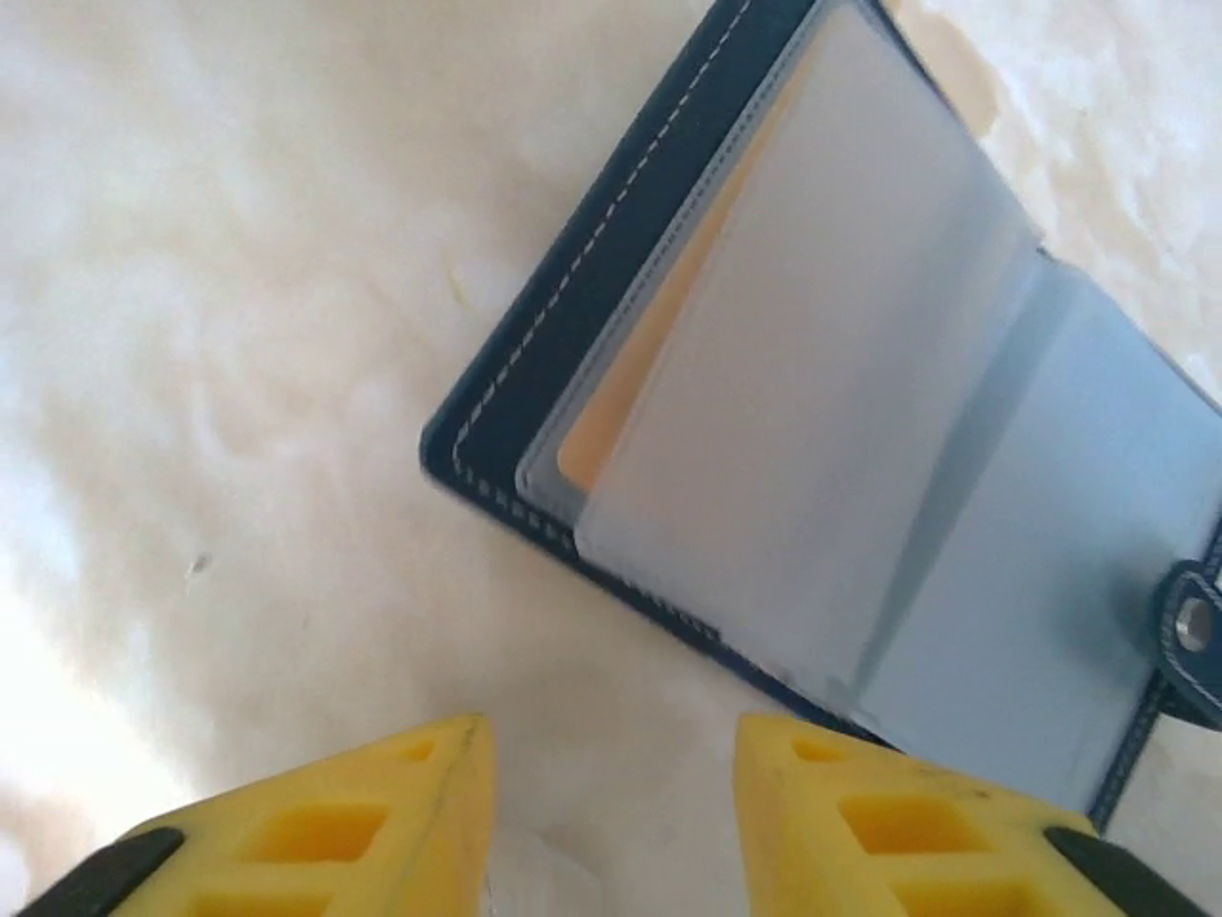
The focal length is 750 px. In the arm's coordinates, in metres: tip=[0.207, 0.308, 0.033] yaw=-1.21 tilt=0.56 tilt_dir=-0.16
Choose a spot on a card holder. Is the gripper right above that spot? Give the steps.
Card holder: at (795, 396)
Spot straight below the gripper: (560, 689)
Offset right in the picture ≈ 0.035 m
Offset up in the picture ≈ 0.047 m
Picture right, in the arm's axes = (cos(yaw), sin(yaw)) = (cos(-1.21), sin(-1.21)) = (0.353, -0.936)
Picture up, in the arm's axes = (-sin(yaw), cos(yaw)) = (0.936, 0.353)
Move = offset right × picture right + offset up × picture up = 0.035 × (0.353, -0.936) + 0.047 × (0.936, 0.353) = (0.056, -0.016) m
Target = tip + move = (0.207, 0.308) + (0.056, -0.016) = (0.263, 0.292) m
Distance to move = √(0.056² + (-0.016)²) = 0.058 m
Lined up (within 0.02 m)? 0.058 ≥ 0.02, so no
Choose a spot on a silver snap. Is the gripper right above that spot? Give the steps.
Silver snap: at (1194, 621)
Spot straight below the gripper: (560, 689)
Offset right in the picture ≈ 0.115 m
Offset up in the picture ≈ 0.007 m
Picture right, in the arm's axes = (cos(yaw), sin(yaw)) = (cos(-1.21), sin(-1.21)) = (0.353, -0.936)
Picture up, in the arm's axes = (-sin(yaw), cos(yaw)) = (0.936, 0.353)
Move = offset right × picture right + offset up × picture up = 0.115 × (0.353, -0.936) + 0.007 × (0.936, 0.353) = (0.047, -0.105) m
Target = tip + move = (0.207, 0.308) + (0.047, -0.105) = (0.254, 0.203) m
Distance to move = √(0.047² + (-0.105)²) = 0.115 m
Lined up (within 0.02 m)? 0.115 ≥ 0.02, so no
